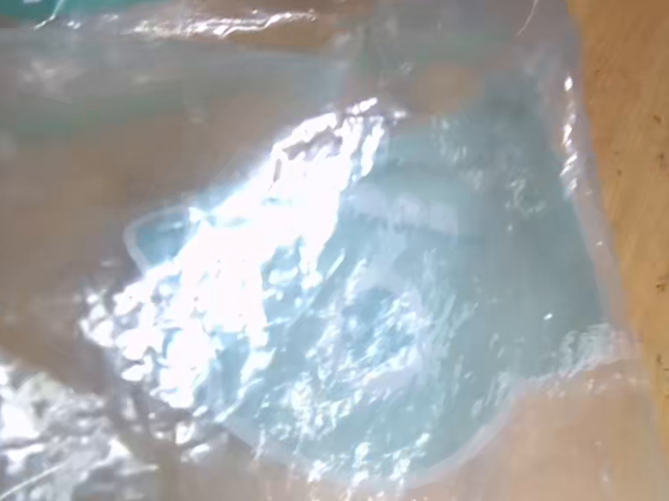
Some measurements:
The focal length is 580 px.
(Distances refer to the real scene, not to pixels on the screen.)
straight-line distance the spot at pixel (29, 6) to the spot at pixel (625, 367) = 27.1 cm.
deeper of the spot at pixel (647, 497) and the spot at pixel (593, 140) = The spot at pixel (593, 140).
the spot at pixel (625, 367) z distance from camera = 25.8 cm.
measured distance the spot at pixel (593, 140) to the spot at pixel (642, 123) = 4.9 cm.
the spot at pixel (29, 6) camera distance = 21.2 cm.
